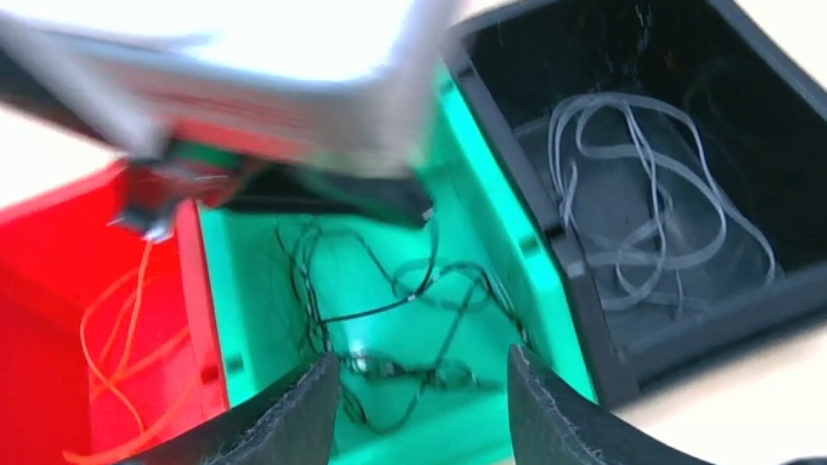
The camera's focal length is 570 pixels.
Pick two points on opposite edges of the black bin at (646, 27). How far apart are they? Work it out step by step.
True size ≈ 12.1 cm
Opposite edges: (535, 224), (826, 92)
Size in the image = sqrt((826 - 535)^2 + (224 - 92)^2) = 320 px
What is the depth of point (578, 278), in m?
0.19
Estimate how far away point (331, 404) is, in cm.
13.5
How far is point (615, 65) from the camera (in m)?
0.30
